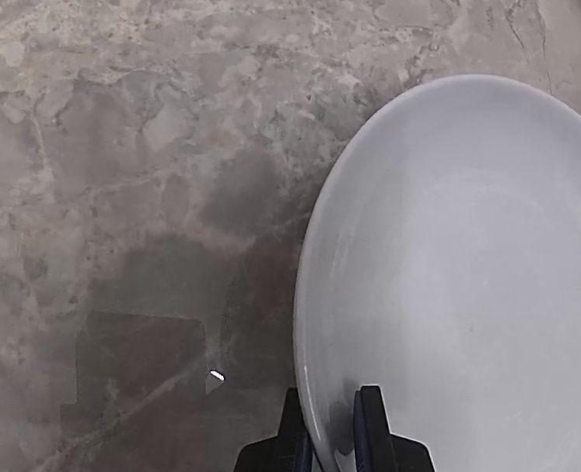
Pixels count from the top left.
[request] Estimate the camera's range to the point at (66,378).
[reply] 13 cm.
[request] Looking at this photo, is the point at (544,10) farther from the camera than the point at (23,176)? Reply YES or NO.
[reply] YES.
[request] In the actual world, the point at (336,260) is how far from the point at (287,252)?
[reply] 3 cm.
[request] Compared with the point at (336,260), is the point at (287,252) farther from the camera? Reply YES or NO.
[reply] YES.
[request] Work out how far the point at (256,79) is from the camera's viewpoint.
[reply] 18 cm.
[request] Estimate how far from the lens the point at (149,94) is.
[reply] 16 cm.
